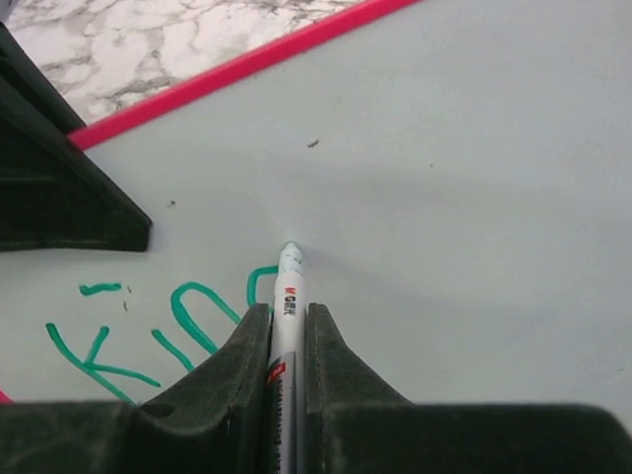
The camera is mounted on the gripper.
What's the distance to point (488, 268) from the camera position, in centimeters? Return JSON. Answer: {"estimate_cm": 19.5}
Give the depth of the white marker at (288, 277) relative to the camera. Measure in centimeters. Return JSON. Answer: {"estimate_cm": 15.3}
For my depth test, please say which of point (287, 210) and point (357, 326) is the farther object. Return JSON. Answer: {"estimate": "point (357, 326)"}
Distance of the green lettering at (173, 351) from the lens, in centimeters? Return JSON. Answer: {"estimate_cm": 20.2}
Of the board at (475, 172) and point (201, 441), which has the smaller depth? Return JSON. Answer: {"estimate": "point (201, 441)"}
Which one is deeper in the image, point (468, 204) or point (599, 24)? Return JSON. Answer: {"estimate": "point (468, 204)"}
How far do you reckon the white marker at (288, 277) is from the green lettering at (173, 351), in centimeters? Return JSON. Answer: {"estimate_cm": 7.7}
Is point (342, 254) more distant from the camera than 8.8 cm? Return JSON. Answer: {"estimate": true}
